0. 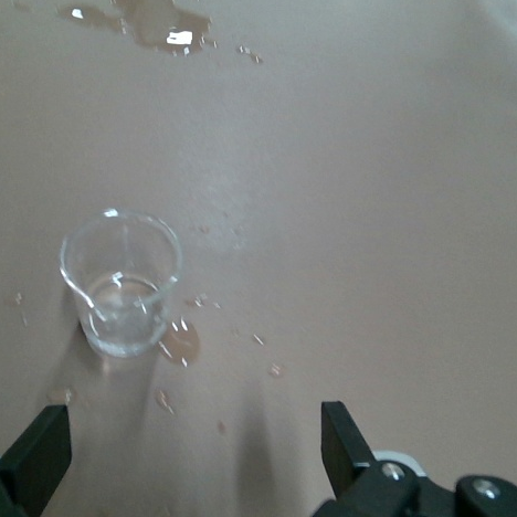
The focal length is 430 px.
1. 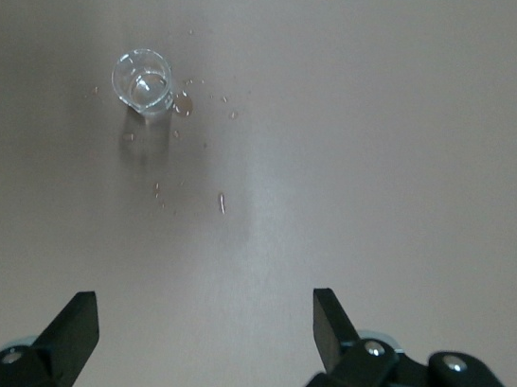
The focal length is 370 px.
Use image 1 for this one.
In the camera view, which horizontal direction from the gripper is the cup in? Left
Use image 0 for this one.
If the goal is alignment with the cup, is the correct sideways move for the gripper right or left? Left
